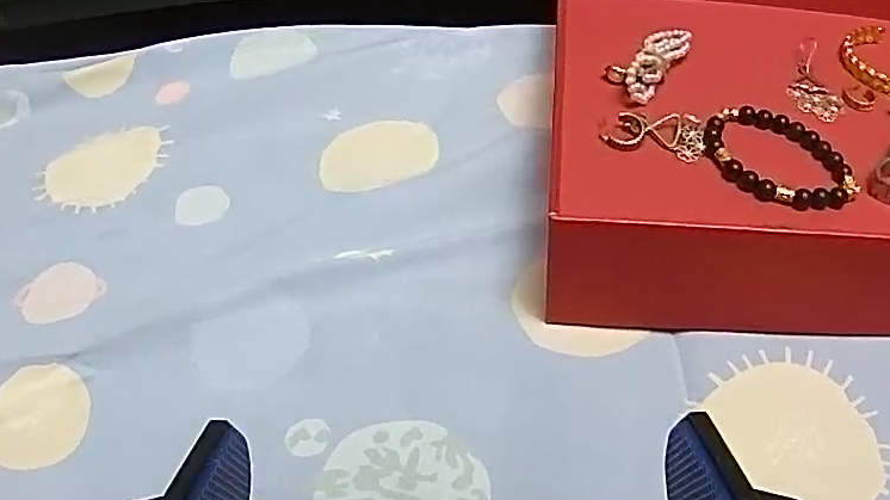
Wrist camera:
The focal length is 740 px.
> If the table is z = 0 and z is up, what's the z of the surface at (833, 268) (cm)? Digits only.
3.6
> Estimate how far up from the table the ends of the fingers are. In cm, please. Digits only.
7.8
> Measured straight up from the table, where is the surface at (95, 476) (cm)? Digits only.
0.0
